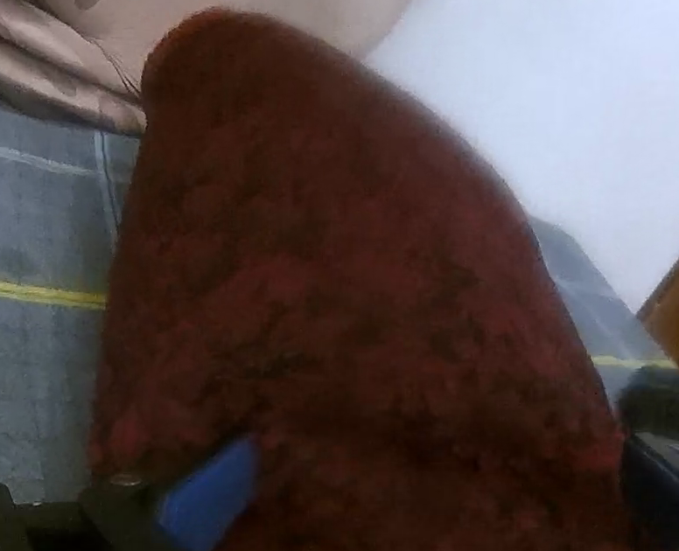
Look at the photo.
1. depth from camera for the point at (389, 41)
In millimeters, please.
That's 510mm.
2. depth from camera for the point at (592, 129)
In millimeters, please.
That's 637mm.
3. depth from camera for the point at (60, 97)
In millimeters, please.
That's 356mm.
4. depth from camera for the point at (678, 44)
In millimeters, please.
That's 599mm.
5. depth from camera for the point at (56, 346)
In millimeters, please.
That's 233mm.
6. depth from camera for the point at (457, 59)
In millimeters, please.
That's 540mm.
